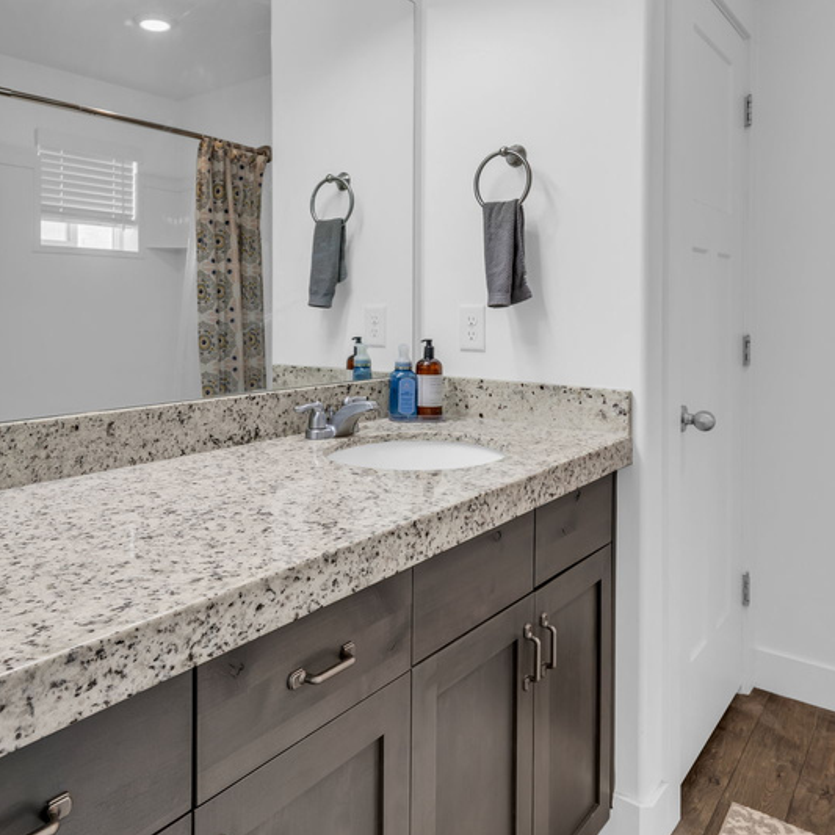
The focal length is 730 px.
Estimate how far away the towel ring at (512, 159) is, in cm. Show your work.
Edges: (519, 144), (520, 204)
Real size ≈ 14.5 cm
Size in the image = sqrt((520 - 519)^2 + (204 - 144)^2) = 60 px
Depth = focal length * real size / size in the image = 730 * 14.5 / 60 = 176.4 cm
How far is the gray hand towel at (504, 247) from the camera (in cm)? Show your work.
Edges: (500, 200), (510, 306)
Real size ≈ 24.8 cm
Size in the image = sqrt((510 - 500)^2 + (306 - 200)^2) = 106 px
Depth = focal length * real size / size in the image = 730 * 24.8 / 106 = 170.8 cm
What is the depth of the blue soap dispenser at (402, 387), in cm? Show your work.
Edges: (404, 344), (401, 420)
Real size ≈ 19.1 cm
Size in the image = sqrt((404 - 401)^2 + (420 - 344)^2) = 76 px
Depth = focal length * real size / size in the image = 730 * 19.1 / 76 = 183.5 cm
